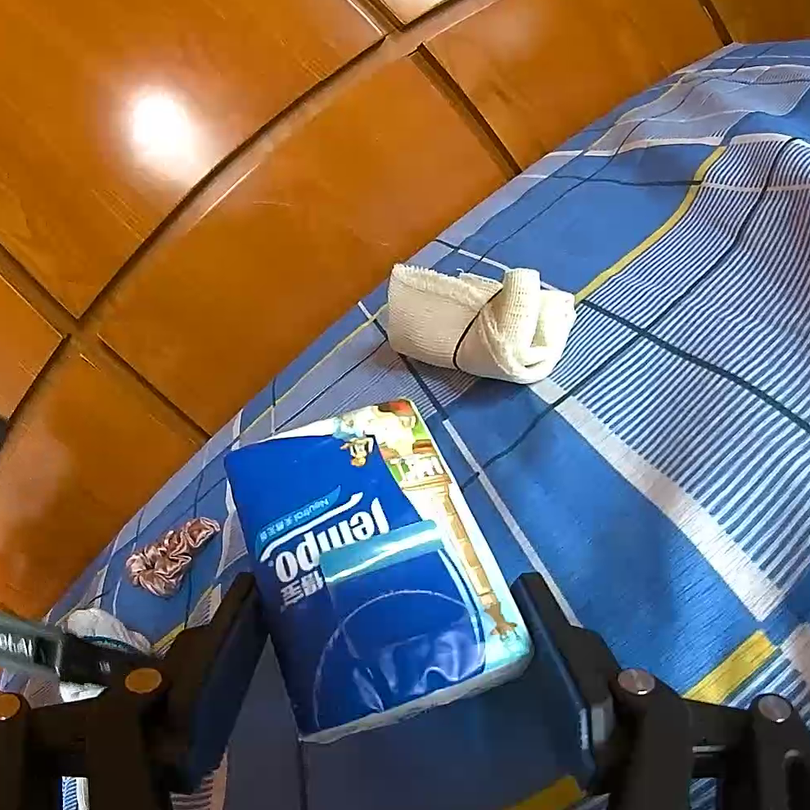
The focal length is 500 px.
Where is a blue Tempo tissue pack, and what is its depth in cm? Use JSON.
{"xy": [387, 600], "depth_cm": 10.3}
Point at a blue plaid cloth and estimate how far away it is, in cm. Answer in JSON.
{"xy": [777, 468], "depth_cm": 9.7}
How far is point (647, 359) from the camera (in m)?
0.15
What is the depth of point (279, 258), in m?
0.40
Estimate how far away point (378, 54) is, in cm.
32.8
